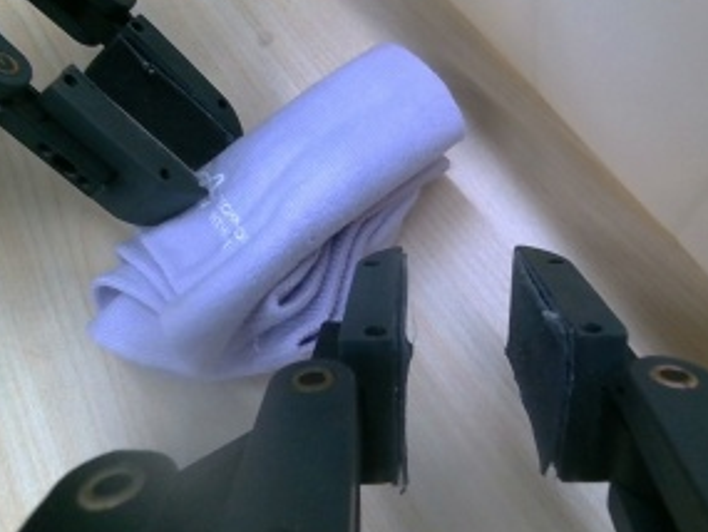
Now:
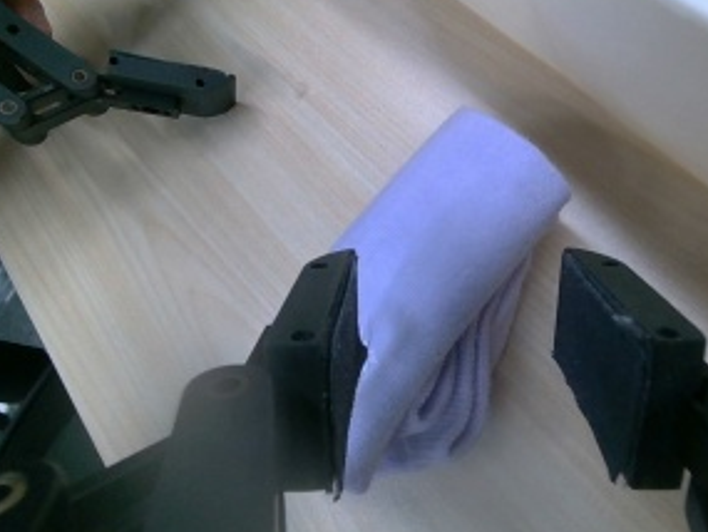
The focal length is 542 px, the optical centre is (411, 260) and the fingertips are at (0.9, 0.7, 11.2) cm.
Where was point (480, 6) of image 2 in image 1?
[467, 2]
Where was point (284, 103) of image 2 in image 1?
[245, 47]
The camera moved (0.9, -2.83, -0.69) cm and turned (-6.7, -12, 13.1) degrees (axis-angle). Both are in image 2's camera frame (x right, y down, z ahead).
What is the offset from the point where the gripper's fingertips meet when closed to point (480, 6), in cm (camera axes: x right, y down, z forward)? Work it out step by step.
Match in image 1: (467, 2)
Lens distortion: small
Without the rotation = (467, 2) rotated by (6.7, 12, -13.1) degrees = (518, -112)
Parallax in y = -112 − 6 = -118 px
Pixels from centre = -112 − 260 = -372 px
Depth = (focal length × move down − pixels from centre × move ahead) / parallax = (542 × (-2.83) − (-372) × (-0.69)) / (-118) = (-1533.86 − 256.68) / (-118) = -1790.54 / (-118) = 15.2 cm
Right of the camera = (x − centre x) × depth / focal length = (480 − 411) × 15.2 / 542 = 1.9 cm
Down from the camera = (y − centre y) × depth / focal length = (6 − 260) × 15.2 / 542 = -7.1 cm
From the fingertips = (right, down, depth) − fingertips = (1.9, -7.1, 15.2) − (0.9, 0.7, 11.2) = (1.0, -7.8, 4.0) cm
Between the fingers? no
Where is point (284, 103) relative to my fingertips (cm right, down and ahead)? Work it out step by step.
Match in image 1: (245, 47)
Lens distortion: small
Without the rotation = (245, 47) rotated by (6.7, 12, -13.1) degrees = (307, 15)
Parallax in y = 15 − 103 = -88 px
Pixels from centre = 15 − 260 = -245 px
Depth = (focal length × move down − pixels from centre × move ahead) / parallax = (542 × (-2.83) − (-245) × (-0.69)) / (-88) = (-1533.86 − 169.05) / (-88) = -1702.91 / (-88) = 19.4 cm
Right of the camera = (x − centre x) × depth / focal length = (284 − 411) × 19.4 / 542 = -4.5 cm
Down from the camera = (y − centre y) × depth / focal length = (103 − 260) × 19.4 / 542 = -5.6 cm
From the fingertips = (right, down, depth) − fingertips = (-4.5, -5.6, 19.4) − (0.9, 0.7, 11.2) = (-5.4, -6.3, 8.2) cm
Between the fingers? no
